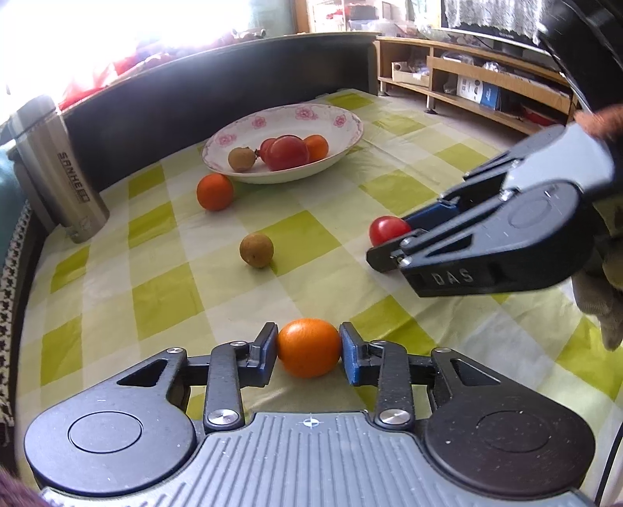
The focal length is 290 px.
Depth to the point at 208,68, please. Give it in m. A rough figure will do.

0.32 m.

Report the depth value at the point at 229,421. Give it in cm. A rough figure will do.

6 cm.

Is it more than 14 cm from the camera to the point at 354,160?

Yes.

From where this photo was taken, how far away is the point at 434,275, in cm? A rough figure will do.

12 cm.

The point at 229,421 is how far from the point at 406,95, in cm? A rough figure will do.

187 cm.

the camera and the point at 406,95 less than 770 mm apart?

No.

